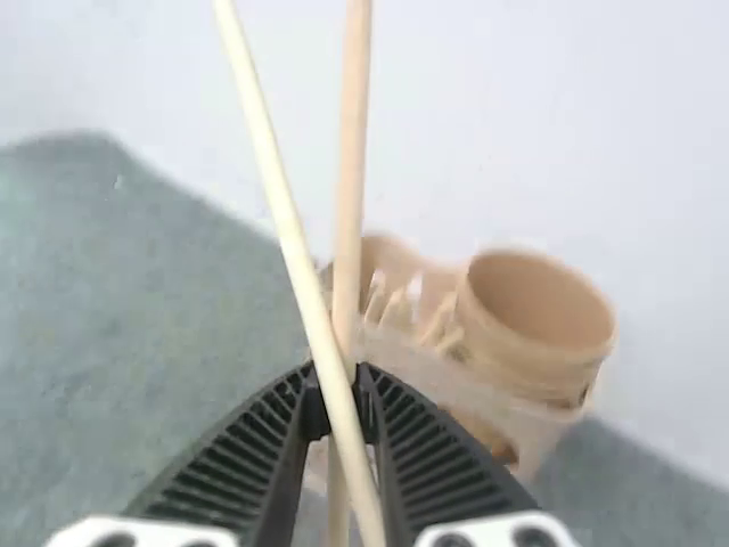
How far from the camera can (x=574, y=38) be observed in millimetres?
334

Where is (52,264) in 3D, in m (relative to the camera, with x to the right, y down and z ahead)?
(-0.273, -0.008, 0.436)

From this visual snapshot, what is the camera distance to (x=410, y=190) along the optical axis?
0.443 metres

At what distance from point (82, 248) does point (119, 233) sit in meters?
0.037

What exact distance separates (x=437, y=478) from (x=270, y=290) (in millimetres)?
399

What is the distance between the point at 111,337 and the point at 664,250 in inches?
16.17

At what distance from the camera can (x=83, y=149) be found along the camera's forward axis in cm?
57.8

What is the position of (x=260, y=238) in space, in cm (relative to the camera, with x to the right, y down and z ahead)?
(-11.9, -3.6, 52.7)

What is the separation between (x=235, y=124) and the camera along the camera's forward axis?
20.00 inches

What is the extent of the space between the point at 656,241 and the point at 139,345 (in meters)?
0.386

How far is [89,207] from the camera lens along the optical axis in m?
0.503

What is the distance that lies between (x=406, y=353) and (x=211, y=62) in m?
0.383

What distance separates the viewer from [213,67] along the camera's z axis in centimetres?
49.3

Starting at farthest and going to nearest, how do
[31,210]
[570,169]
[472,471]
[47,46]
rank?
[47,46], [31,210], [570,169], [472,471]

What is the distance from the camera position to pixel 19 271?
0.421 metres

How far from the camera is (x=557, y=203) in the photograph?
1.265 feet

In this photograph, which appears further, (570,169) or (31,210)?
(31,210)

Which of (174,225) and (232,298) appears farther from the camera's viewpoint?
(174,225)

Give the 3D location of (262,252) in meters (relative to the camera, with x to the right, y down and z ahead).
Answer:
(-0.114, -0.021, 0.512)

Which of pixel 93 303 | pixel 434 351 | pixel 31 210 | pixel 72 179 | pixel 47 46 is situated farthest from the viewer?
pixel 47 46

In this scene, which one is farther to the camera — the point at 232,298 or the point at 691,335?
the point at 232,298

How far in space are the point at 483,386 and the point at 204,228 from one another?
1.233 ft

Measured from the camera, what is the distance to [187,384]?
375mm
